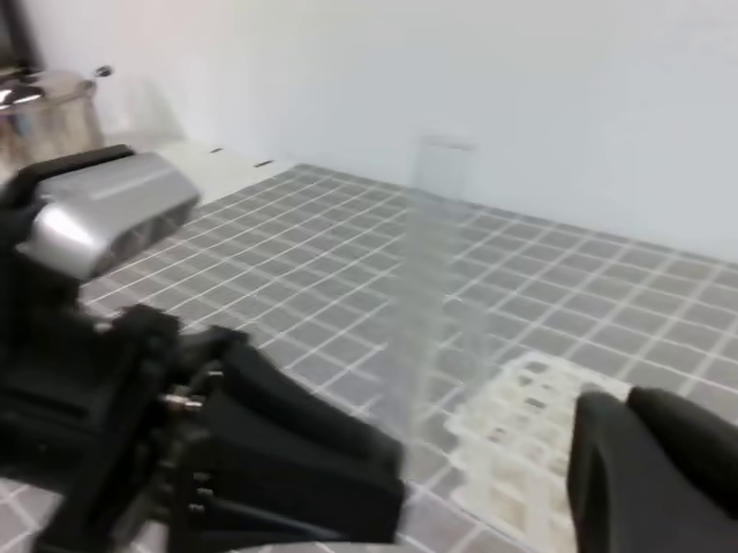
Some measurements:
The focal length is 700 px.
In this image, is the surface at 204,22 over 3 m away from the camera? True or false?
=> False.
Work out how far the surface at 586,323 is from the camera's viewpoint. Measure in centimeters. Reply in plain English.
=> The camera sees the surface at 586,323 at a depth of 65.9 cm.
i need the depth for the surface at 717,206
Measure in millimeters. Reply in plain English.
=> The range from the camera to the surface at 717,206 is 723 mm.
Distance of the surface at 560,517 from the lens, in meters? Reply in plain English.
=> The surface at 560,517 is at a depth of 0.409 m.
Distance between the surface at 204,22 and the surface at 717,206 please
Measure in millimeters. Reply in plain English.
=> A straight line from the surface at 204,22 to the surface at 717,206 would be 851 mm long.
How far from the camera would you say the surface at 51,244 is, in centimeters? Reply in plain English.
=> The camera sees the surface at 51,244 at a depth of 22.9 cm.
